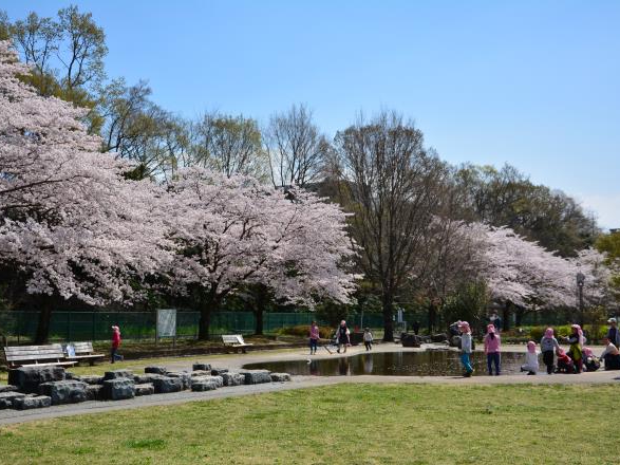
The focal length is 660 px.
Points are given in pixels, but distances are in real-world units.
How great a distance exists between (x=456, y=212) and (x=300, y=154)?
1624 cm

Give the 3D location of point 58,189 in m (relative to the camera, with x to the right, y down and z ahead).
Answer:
(-8.58, -1.46, 22.53)

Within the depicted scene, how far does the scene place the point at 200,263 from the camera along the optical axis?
3596cm

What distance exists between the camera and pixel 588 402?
530 inches

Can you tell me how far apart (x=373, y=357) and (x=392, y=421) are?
698 inches

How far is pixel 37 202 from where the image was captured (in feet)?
74.8

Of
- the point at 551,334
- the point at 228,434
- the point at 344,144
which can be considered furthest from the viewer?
the point at 344,144

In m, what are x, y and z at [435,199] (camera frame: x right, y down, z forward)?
(8.59, -2.27, 45.31)

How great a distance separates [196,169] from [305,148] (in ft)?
81.4

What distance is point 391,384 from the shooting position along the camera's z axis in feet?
54.9

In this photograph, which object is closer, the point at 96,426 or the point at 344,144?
the point at 96,426

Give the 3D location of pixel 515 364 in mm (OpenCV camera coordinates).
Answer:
(7958, 5081, 25636)

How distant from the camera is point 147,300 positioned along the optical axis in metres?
39.6

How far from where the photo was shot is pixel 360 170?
42.6 m

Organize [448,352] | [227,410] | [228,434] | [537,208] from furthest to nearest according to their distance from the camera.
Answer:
[537,208]
[448,352]
[227,410]
[228,434]

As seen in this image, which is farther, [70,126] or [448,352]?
[448,352]

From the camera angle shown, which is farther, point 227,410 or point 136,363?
point 136,363

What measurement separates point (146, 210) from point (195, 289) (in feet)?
43.3

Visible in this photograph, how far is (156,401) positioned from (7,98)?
15.0m

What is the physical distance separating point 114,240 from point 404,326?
1456 inches

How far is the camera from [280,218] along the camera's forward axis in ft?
124

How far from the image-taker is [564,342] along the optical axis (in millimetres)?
34972

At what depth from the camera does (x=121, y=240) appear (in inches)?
1012
